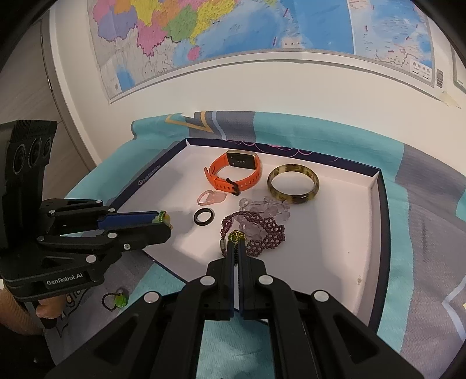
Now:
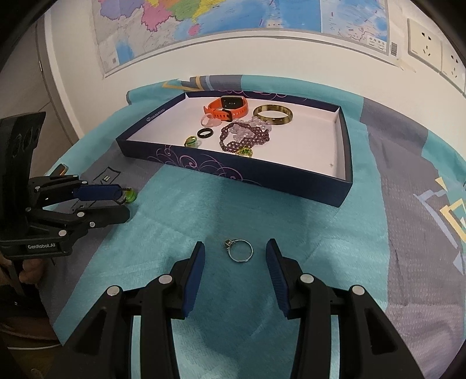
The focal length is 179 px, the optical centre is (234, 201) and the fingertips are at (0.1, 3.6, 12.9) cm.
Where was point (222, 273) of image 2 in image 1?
out of view
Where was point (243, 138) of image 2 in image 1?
[248, 241]
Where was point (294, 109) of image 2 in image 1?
[320, 171]
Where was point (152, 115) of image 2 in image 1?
[145, 176]
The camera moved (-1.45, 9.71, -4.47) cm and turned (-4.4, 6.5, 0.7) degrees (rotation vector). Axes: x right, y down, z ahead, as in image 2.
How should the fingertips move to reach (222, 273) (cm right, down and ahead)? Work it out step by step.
Same point in image 1: out of view, so can't triangulate
Estimated depth ≈ 11.8 cm
Right of the camera ≈ -0.8 cm
Down from the camera ≈ 5.0 cm
From the fingertips = (right, down, depth) - fingertips = (-0.8, 5.0, 11.8) - (0.1, 3.6, 12.9) = (-0.9, 1.4, -1.1) cm
Between the fingers? maybe
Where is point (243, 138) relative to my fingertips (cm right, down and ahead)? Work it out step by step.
Same point in image 1: (248, 241)
Lens distortion: small
With the camera's turn undone = (248, 241) rotated by (4.4, -6.5, -0.7) degrees = (228, 227)
Parallax in y = 227 - 138 = 89 px
Pixels from centre = 227 - 201 = 26 px
Depth = (focal length × move down - pixels from centre × move ahead) / parallax = (179 × 9.71 - 26 × (-4.47)) / 89 = (1738.09 - (-116.22)) / 89 = 1854.31 / 89 = 20.8 cm
Right of the camera ≈ 1.1 cm
Down from the camera ≈ -7.7 cm
From the fingertips = (right, down, depth) - fingertips = (1.1, -7.7, 20.8) - (0.1, 3.6, 12.9) = (1.0, -11.3, 7.9) cm
Between the fingers? no
